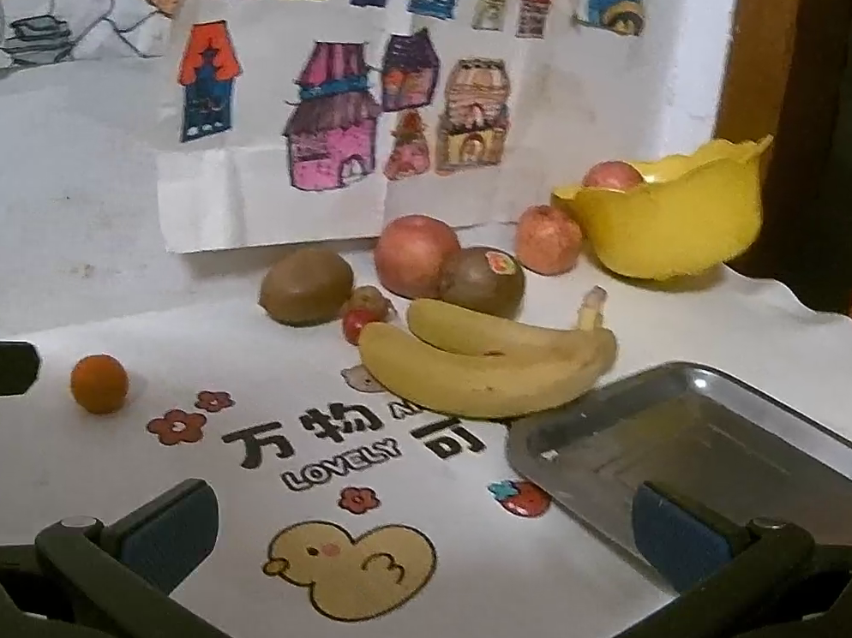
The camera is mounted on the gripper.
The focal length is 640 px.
Starting at the smaller apple @ column 549, row 241 and applying the offset to the big apple @ column 416, row 255 twice, on which side of the big apple @ column 416, row 255 do you land, left or right?
a: right b: left
b
Suppose the big apple @ column 416, row 255 is pushed on its left side, camera view. Does it slide toward the smaller apple @ column 549, row 241?
a: no b: yes
b
